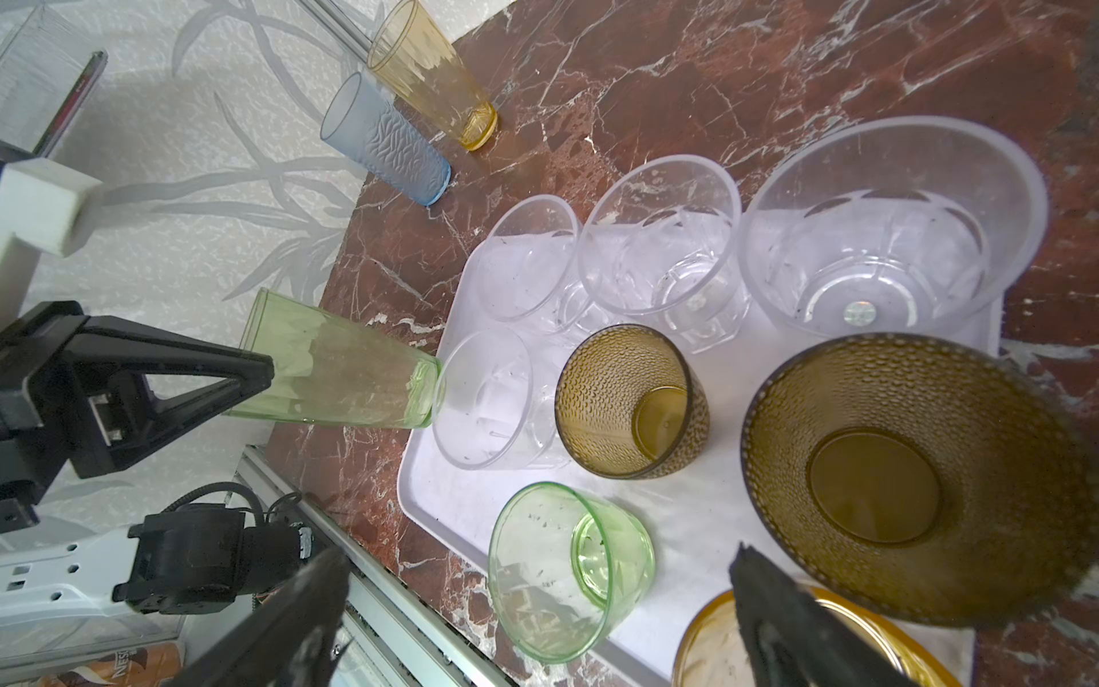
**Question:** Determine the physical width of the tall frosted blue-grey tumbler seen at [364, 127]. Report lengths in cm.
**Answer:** 7.1 centimetres

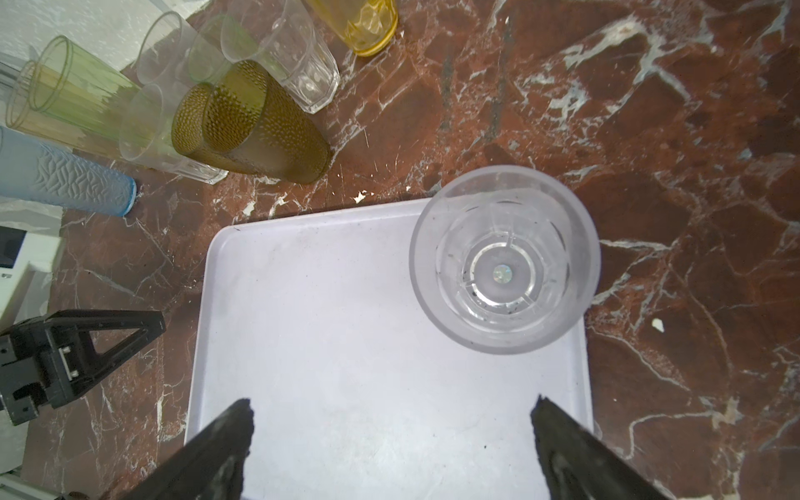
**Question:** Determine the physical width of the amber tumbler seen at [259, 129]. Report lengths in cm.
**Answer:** 6.9 centimetres

